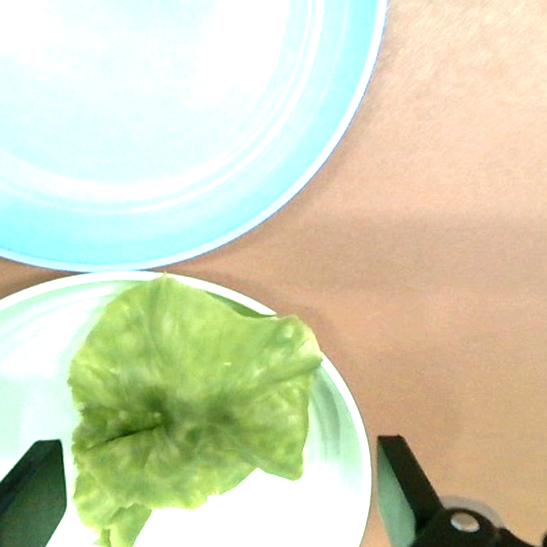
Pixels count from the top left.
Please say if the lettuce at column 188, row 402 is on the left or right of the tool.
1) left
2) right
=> 1
